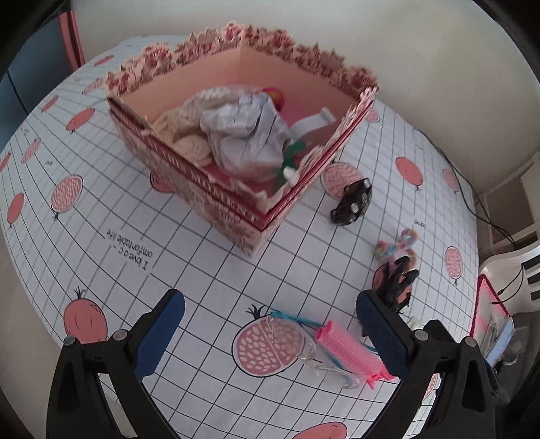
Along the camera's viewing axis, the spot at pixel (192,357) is 0.160 m out.
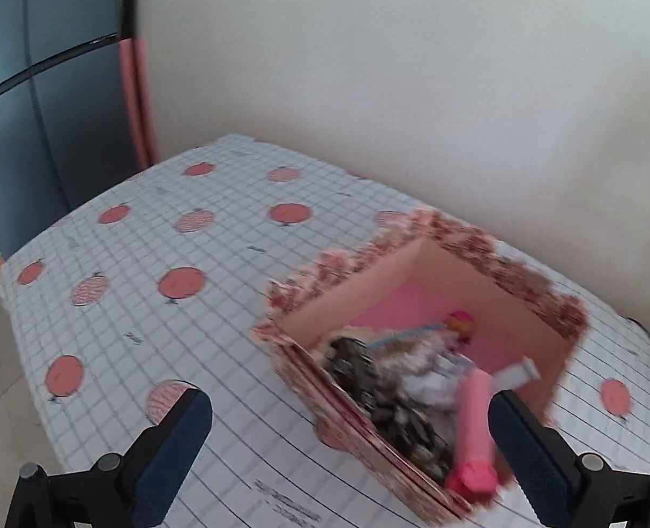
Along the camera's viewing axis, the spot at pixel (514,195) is 0.514 m out.
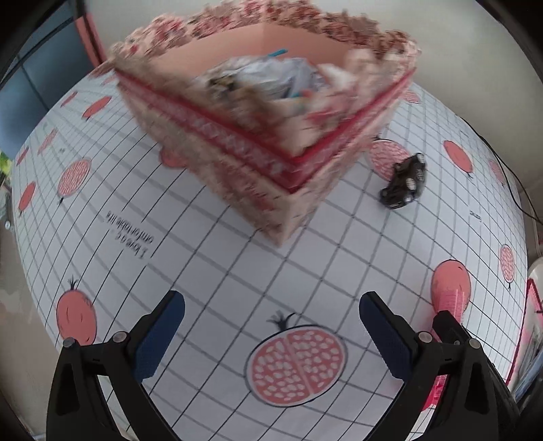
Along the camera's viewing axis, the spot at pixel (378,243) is 0.153 m out.
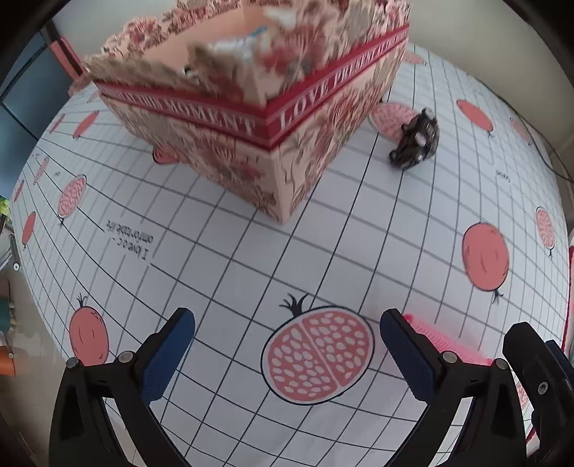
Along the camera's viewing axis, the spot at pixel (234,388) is 0.117 m out.
